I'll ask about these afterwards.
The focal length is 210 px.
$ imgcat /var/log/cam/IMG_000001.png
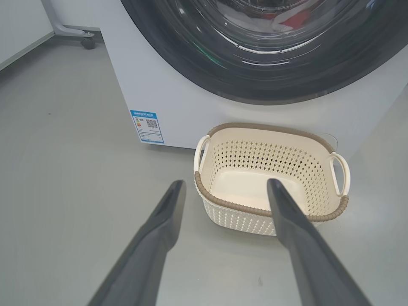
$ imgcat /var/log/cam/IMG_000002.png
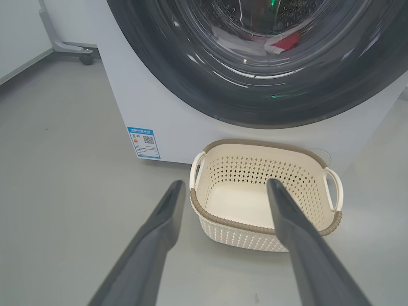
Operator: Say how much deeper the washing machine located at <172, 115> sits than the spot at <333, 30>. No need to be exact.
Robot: 16 cm.
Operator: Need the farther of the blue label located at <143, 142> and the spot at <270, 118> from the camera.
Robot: The blue label located at <143, 142>.
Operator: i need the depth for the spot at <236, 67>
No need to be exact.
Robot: 39 cm.
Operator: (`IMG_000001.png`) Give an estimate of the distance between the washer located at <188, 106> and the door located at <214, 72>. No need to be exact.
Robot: 13 cm.
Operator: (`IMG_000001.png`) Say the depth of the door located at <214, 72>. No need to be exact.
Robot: 38 cm.
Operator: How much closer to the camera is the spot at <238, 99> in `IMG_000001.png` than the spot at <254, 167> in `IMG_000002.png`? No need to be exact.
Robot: 14 cm.
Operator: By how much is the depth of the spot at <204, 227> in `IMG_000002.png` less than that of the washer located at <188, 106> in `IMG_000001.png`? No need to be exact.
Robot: 8 cm.
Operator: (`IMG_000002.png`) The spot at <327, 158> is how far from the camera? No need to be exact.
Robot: 50 cm.
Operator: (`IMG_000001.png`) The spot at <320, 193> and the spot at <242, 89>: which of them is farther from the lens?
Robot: The spot at <320, 193>.
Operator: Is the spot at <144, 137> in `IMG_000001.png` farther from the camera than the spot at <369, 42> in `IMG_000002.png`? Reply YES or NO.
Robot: YES.
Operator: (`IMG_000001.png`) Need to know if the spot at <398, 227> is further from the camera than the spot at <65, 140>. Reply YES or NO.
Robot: NO.
